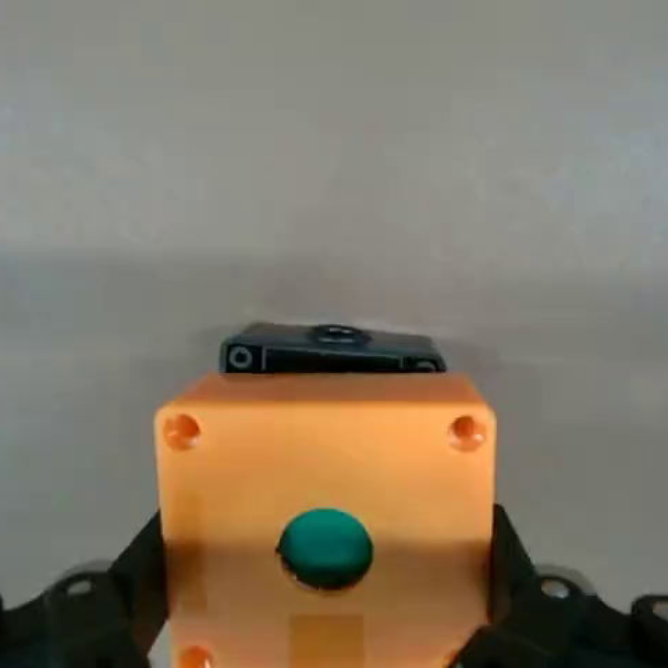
- Could you tell me the side and height adjustment to line the gripper up with the orange button box @ (326, 473)?
- You'd go 0 mm to the left and 25 mm up.
- Robot, how far are your fingertips from the green button @ (326, 544)?
- About 31 mm.
- i need the depth for the orange button box @ (326, 473)
- It's 122 mm away.
